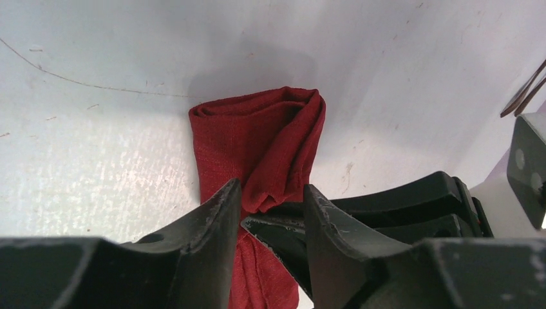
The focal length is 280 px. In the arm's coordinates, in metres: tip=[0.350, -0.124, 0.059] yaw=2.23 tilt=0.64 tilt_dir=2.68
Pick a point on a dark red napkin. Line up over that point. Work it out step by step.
Dark red napkin: at (256, 130)
Where the gripper would land: (261, 178)
Offset right in the picture ≈ 0.008 m
Offset up in the picture ≈ 0.020 m
Picture right, in the arm's axes = (cos(yaw), sin(yaw)) = (cos(2.23), sin(2.23)) = (-0.612, 0.790)
Picture up, in the arm's axes = (-sin(yaw), cos(yaw)) = (-0.790, -0.612)
Move = offset right * picture right + offset up * picture up = 0.008 * (-0.612, 0.790) + 0.020 * (-0.790, -0.612) = (-0.021, -0.006) m
Goal = tip + move = (0.350, -0.124) + (-0.021, -0.006) = (0.329, -0.130) m
Distance to move = sqrt((-0.021)^2 + (-0.006)^2) = 0.022 m
Lined up already (within 0.02 m)? 0.022 >= 0.02, so no
